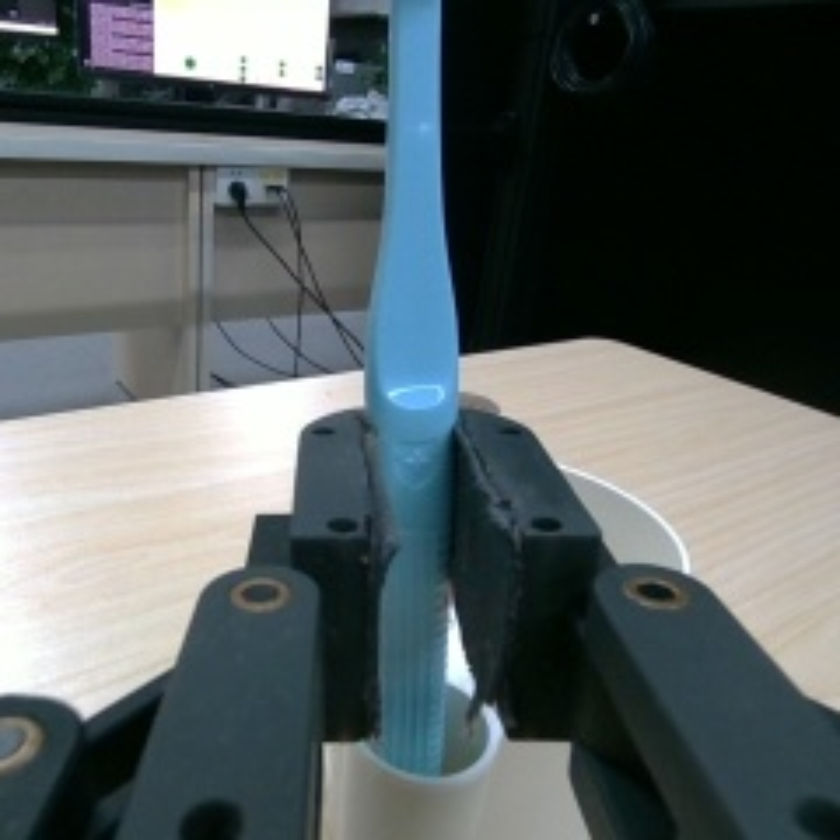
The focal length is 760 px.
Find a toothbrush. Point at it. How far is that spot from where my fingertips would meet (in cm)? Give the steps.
Where the fingertips would meet: pixel (415, 470), depth: about 11.4 cm
Toothbrush: pixel (414, 351), depth: about 8.7 cm
Ahead = object depth - fingertip depth = 8.7 - 11.4 = -2.7 cm
Right of the fingertips: about -0.2 cm
Down from the fingertips: about -1.5 cm
Total distance = sqrt(ahead^2 + right^2 + down^2) = sqrt((-2.7)^2 + (-0.2)^2 + (-1.5)^2) = 3.1 cm
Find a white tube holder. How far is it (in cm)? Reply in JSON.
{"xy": [404, 789], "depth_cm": 10.1}
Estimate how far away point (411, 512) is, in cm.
9.1
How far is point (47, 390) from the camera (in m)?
2.013
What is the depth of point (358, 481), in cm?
8.4
